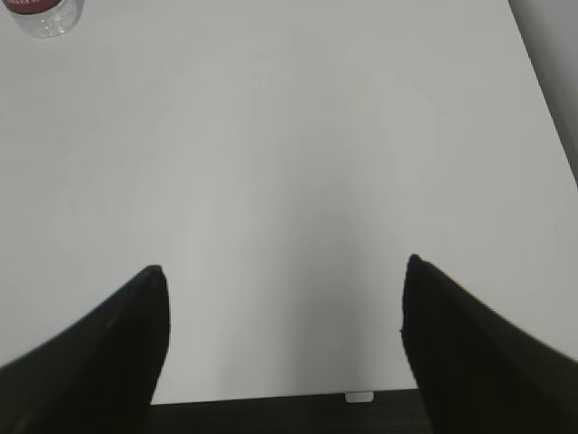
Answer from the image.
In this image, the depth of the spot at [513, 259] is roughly 38 centimetres.
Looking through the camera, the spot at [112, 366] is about 8 centimetres away.
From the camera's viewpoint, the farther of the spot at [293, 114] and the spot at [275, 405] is the spot at [293, 114].
